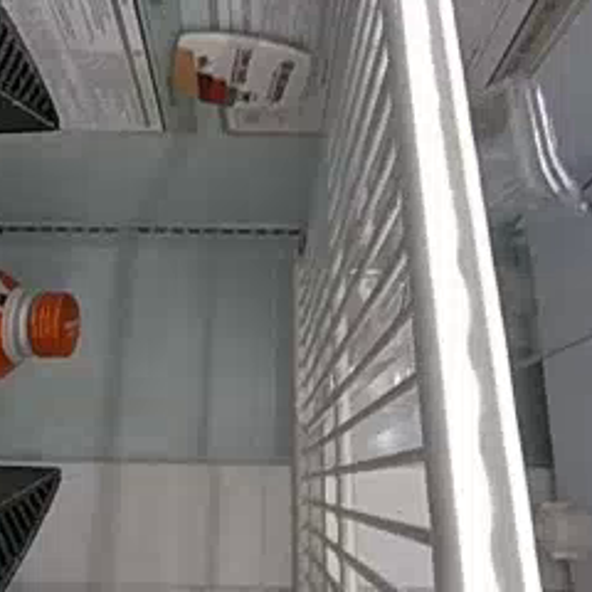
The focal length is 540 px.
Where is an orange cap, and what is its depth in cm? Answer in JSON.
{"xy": [55, 321], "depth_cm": 29.4}
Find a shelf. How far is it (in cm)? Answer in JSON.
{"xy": [464, 297], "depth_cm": 9.9}
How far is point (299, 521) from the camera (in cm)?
38.5
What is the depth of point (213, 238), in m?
0.469
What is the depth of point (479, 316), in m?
0.097
